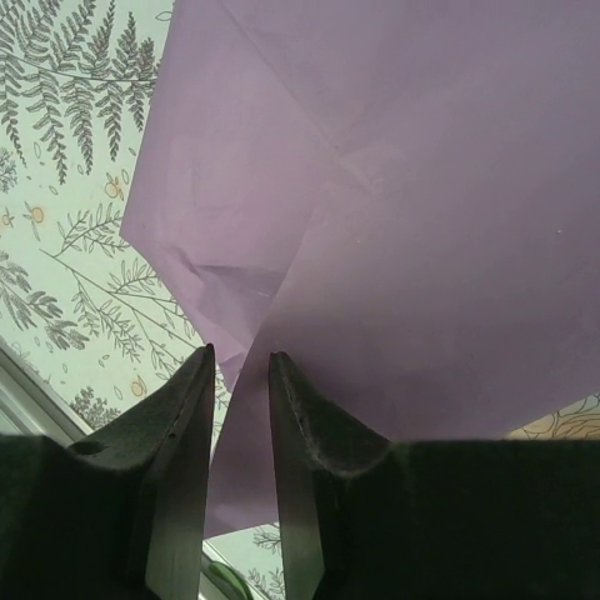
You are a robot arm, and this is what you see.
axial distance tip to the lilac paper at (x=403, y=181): 1.5 inches
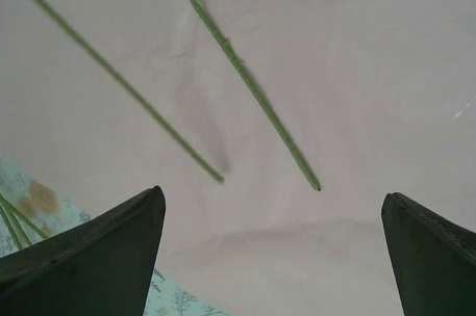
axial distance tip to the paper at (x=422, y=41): 5.3 inches
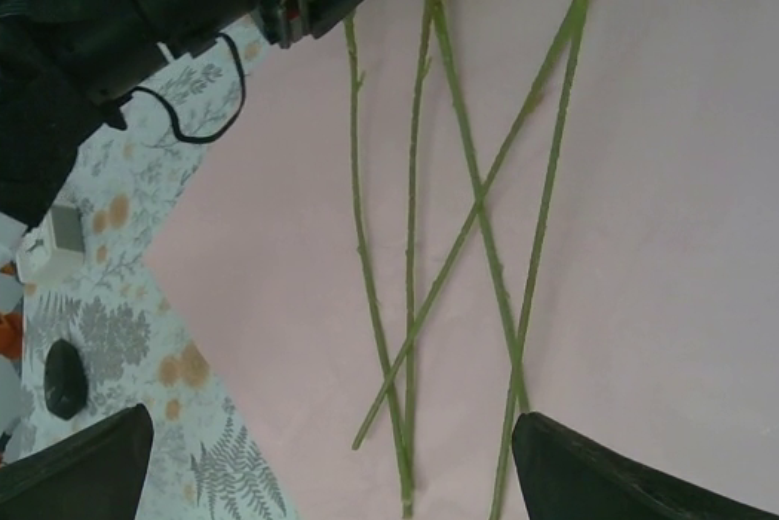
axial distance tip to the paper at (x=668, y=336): 5.0 inches
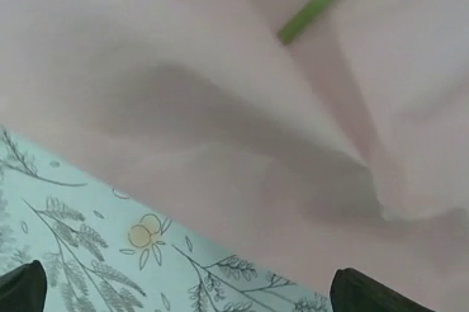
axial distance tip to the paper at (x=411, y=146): 3.0 inches
